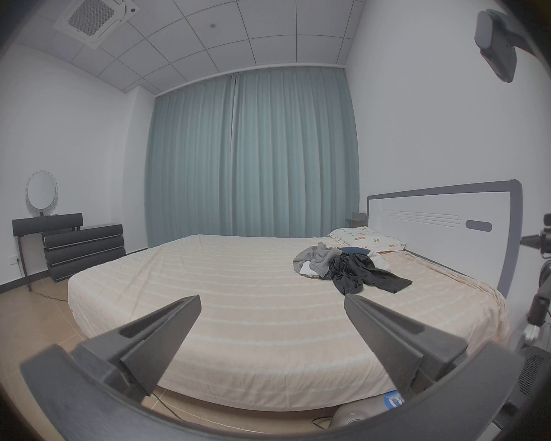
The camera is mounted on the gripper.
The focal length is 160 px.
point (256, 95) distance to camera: 188.6 centimetres
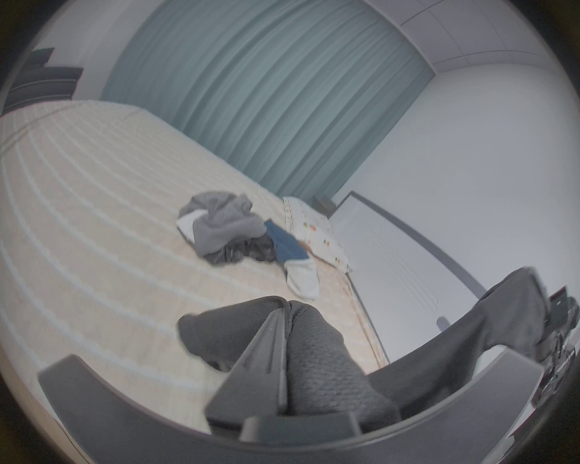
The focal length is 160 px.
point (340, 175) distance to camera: 158.9 centimetres
